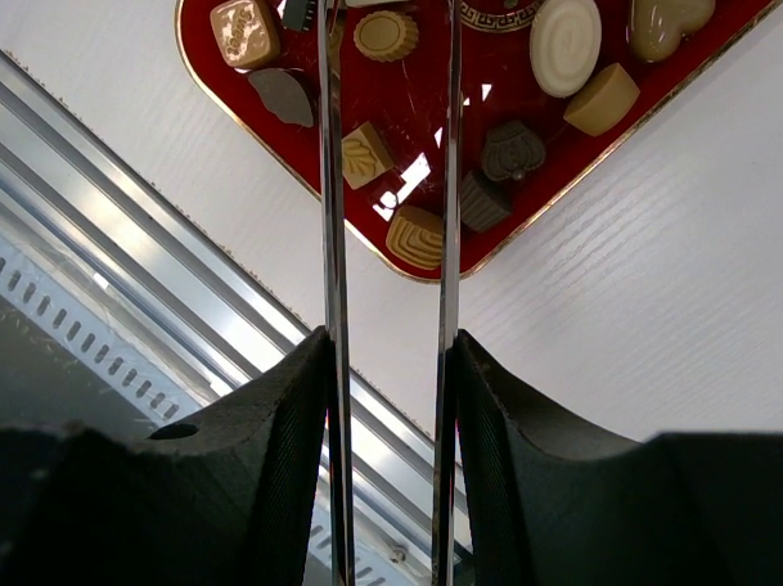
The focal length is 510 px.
Query: Suppose the chocolate at (514, 152) was the goal and the gripper had been traveling to the left as the camera sees it. Has it overshot or stopped short?
Result: overshot
Query: Gripper yanks the chocolate at (514, 152) sideways, camera view: which way does it go, left or right?
Result: left
